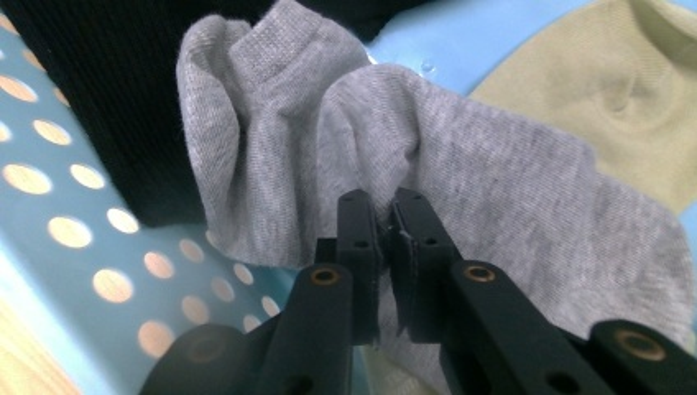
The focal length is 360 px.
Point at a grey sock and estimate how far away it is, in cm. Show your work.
Location: (493, 173)
Edges: (182, 112), (675, 221)
Size in the image = √((675 − 182)² + (221 − 112)²) = 505 px
Real size ≈ 14.2 cm
Distance from the camera = focal length × real size ÷ size in the image = 360 × 14.2 ÷ 505 = 10.1 cm
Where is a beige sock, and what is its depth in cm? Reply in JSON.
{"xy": [625, 91], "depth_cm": 12.3}
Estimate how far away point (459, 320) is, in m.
0.066
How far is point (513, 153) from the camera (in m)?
0.107
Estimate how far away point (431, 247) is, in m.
0.075
